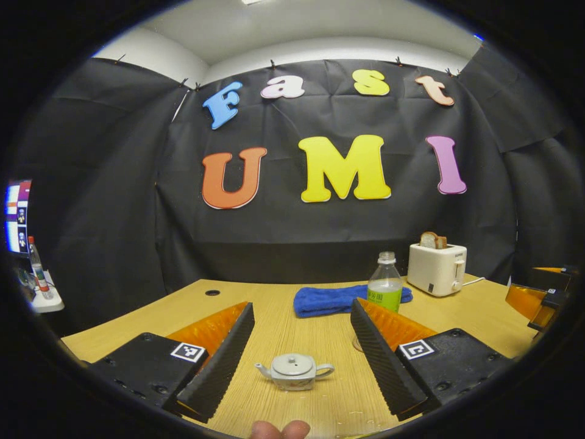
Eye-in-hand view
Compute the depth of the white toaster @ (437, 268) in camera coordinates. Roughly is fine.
0.40 m
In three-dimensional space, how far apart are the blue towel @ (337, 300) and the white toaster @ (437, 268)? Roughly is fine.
0.29 m
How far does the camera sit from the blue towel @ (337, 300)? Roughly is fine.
0.45 m
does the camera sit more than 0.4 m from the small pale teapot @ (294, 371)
no
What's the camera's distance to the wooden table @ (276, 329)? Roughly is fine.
0.37 m
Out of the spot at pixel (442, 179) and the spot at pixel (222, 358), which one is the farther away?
the spot at pixel (442, 179)
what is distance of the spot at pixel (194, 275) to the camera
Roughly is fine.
0.78 m
